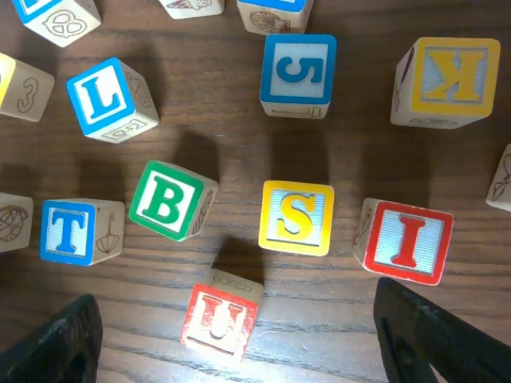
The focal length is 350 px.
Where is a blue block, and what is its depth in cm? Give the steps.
Location: (67, 222)
Endpoints: (65, 263), (70, 202)
Size in pixels = sqrt((70 - 65)^2 + (263 - 202)^2) = 61 px
True size: about 3.0 cm
Distance = focal length * true size / size in pixels = 350 * 3.0 / 61 = 17.2 cm
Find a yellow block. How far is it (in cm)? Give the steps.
Location: (297, 209)
Endpoints: (261, 214), (332, 221)
Size in pixels = sqrt((332 - 261)^2 + (221 - 214)^2) = 71 px
True size: about 3.0 cm
Distance = focal length * true size / size in pixels = 350 * 3.0 / 71 = 14.8 cm
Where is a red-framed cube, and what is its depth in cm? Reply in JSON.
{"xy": [401, 243], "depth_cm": 13.9}
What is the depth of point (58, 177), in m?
0.205
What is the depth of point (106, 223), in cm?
17.8
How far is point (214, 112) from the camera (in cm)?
18.6
